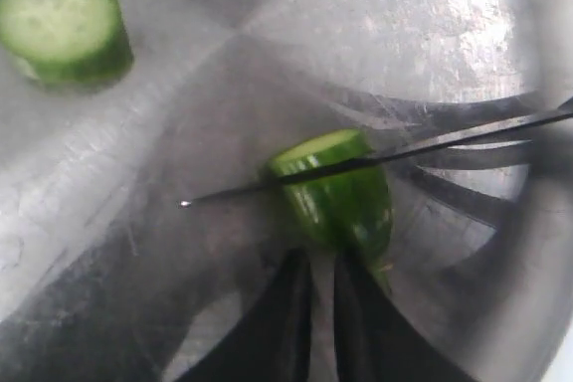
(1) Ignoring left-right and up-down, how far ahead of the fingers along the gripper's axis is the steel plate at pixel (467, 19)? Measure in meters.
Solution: Close to 0.077 meters.
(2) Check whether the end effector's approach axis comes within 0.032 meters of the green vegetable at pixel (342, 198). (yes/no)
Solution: Yes.
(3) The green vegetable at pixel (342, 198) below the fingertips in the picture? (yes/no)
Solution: No.
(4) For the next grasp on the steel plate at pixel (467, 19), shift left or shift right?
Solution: I'm going with right.
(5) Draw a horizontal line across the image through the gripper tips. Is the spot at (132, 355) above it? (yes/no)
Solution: No.
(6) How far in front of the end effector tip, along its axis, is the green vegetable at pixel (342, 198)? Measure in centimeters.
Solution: Close to 0.7 centimeters.
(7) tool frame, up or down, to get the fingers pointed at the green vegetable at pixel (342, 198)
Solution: The gripper should go up.
